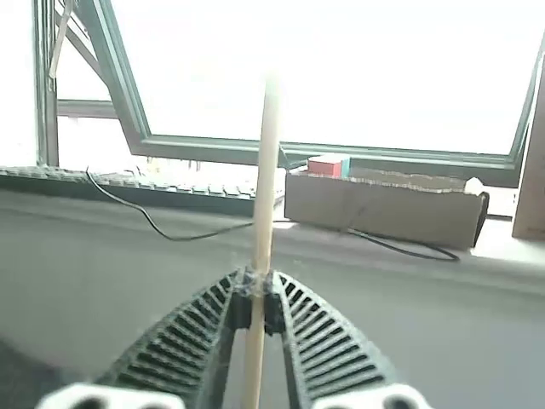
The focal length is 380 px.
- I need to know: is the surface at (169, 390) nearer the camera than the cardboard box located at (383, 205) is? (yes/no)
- yes
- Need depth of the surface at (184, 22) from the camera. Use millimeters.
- about 734 millimeters
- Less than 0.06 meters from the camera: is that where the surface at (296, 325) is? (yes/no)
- no
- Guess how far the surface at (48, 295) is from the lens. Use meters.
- about 0.566 meters
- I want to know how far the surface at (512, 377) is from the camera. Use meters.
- about 0.370 meters
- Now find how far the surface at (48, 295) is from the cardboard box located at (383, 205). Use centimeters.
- about 50.3 centimeters
